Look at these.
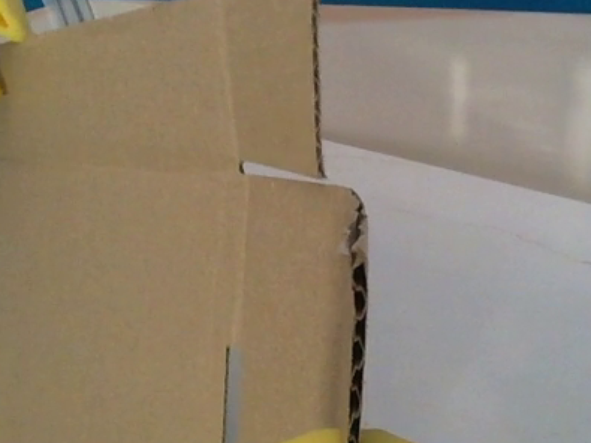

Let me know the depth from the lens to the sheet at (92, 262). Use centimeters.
22.3
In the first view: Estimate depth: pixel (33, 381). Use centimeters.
25.3
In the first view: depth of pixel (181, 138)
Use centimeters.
18.8
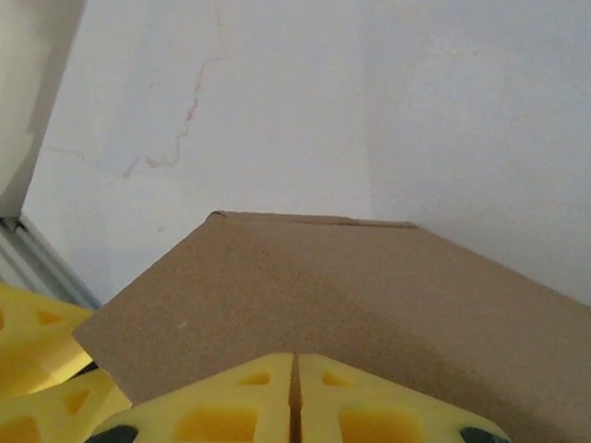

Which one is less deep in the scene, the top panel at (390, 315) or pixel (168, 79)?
top panel at (390, 315)
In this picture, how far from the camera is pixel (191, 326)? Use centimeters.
11.7
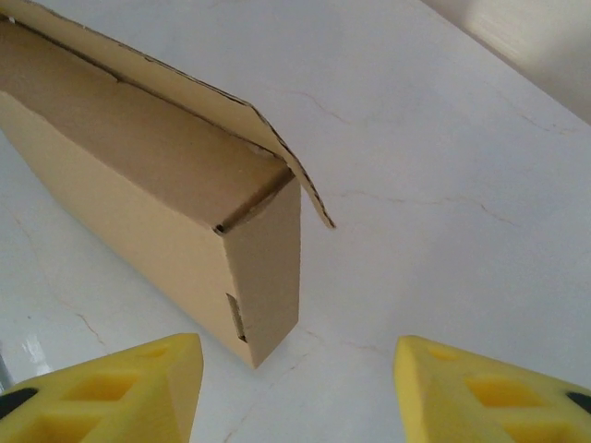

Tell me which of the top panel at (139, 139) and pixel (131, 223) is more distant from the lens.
pixel (131, 223)
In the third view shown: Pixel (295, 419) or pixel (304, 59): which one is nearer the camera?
pixel (295, 419)
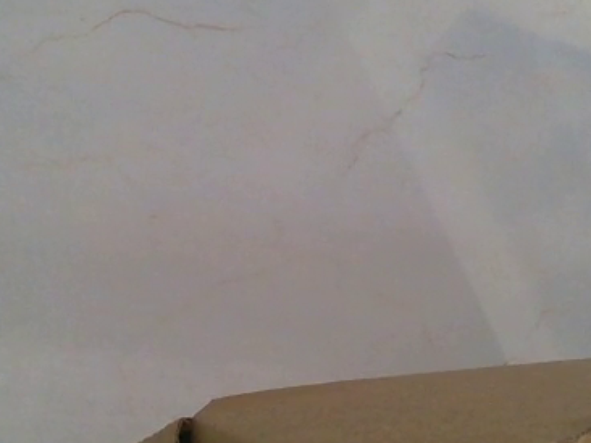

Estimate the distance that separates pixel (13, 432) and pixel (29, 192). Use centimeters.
10.7
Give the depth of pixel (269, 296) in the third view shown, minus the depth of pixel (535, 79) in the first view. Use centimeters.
-20.1
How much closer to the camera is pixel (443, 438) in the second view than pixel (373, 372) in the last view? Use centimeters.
27.1
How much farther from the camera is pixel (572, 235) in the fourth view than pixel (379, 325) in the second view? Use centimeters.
36.6
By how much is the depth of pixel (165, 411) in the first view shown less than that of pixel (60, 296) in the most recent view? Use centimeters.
8.8
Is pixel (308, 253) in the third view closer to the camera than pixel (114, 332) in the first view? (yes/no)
No
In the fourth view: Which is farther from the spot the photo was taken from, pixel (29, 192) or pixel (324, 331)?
pixel (324, 331)
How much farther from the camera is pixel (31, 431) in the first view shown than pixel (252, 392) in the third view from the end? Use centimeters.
18.0
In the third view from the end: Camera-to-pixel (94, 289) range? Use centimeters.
44.2
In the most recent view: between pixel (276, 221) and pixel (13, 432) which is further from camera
pixel (276, 221)
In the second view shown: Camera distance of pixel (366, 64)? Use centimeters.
28.9
